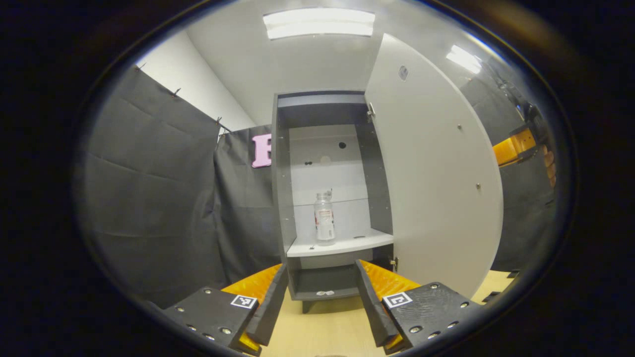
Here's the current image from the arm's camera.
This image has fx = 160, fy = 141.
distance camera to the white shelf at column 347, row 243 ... 52.6cm.
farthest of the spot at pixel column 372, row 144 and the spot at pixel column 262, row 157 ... The spot at pixel column 262, row 157.
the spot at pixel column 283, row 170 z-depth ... 58.8cm.
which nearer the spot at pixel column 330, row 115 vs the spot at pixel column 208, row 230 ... The spot at pixel column 330, row 115.
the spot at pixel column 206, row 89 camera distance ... 147.7cm.
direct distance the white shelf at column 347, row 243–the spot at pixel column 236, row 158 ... 124.7cm.
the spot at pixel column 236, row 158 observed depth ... 130.6cm.
